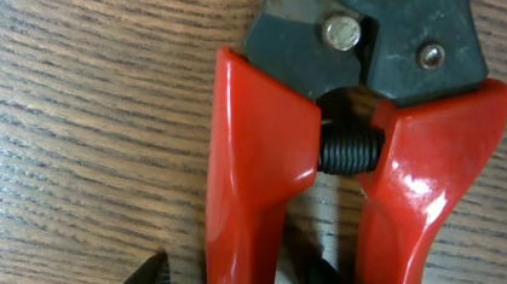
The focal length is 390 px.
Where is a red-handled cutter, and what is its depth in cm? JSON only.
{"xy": [364, 23], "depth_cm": 6.4}
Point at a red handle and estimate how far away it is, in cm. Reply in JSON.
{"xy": [442, 133], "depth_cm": 6.7}
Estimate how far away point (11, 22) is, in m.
0.07
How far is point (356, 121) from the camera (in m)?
0.08
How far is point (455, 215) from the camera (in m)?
0.09
